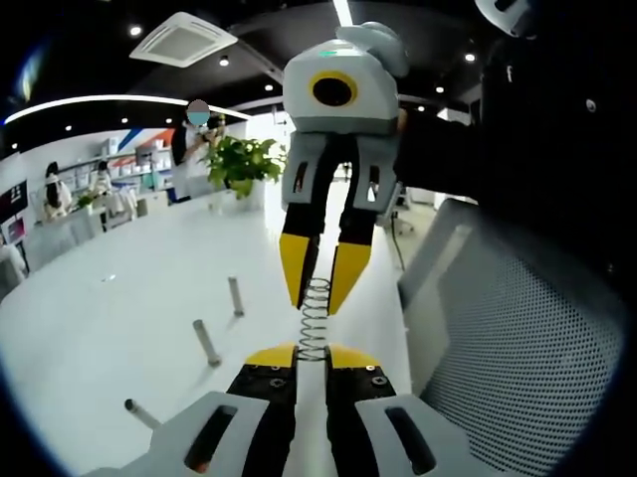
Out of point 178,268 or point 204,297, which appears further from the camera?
point 178,268

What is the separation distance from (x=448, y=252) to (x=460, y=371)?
165 mm

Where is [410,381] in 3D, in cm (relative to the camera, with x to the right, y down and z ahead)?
(9.3, 13.4, 16.3)

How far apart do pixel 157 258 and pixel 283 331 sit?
39.5 cm

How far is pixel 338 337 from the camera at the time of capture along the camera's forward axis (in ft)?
0.745

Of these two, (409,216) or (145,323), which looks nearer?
(145,323)

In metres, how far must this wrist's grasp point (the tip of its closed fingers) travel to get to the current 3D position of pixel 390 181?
0.110

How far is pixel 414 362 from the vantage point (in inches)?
7.91

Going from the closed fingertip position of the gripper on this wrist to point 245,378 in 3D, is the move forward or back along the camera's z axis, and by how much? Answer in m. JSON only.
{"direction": "back", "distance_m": 0.049}

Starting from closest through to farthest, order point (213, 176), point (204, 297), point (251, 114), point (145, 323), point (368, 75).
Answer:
point (368, 75) → point (145, 323) → point (204, 297) → point (213, 176) → point (251, 114)

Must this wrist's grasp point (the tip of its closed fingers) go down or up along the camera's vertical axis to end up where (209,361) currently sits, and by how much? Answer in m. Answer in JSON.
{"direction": "down", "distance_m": 0.061}

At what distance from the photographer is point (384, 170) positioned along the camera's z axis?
12.8cm

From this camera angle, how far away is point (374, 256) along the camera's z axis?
43.2cm

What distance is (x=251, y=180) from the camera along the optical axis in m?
0.807

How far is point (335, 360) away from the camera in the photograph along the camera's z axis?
0.088 meters

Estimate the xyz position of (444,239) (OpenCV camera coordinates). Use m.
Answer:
(0.187, -0.009, 0.268)

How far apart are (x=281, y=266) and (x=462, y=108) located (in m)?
4.757

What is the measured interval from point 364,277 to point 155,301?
0.358 meters

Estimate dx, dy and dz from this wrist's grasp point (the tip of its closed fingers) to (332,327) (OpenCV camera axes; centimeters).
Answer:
(1.7, 4.1, 12.8)

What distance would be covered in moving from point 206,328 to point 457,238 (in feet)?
1.151

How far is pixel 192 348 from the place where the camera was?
0.192m

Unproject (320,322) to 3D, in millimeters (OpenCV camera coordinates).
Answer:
(6, 96, 252)

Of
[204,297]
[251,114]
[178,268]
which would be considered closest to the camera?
[204,297]

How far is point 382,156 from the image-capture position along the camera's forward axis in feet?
0.426

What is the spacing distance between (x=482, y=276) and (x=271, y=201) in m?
0.996

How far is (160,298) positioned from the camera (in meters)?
0.271

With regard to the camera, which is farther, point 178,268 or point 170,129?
point 170,129
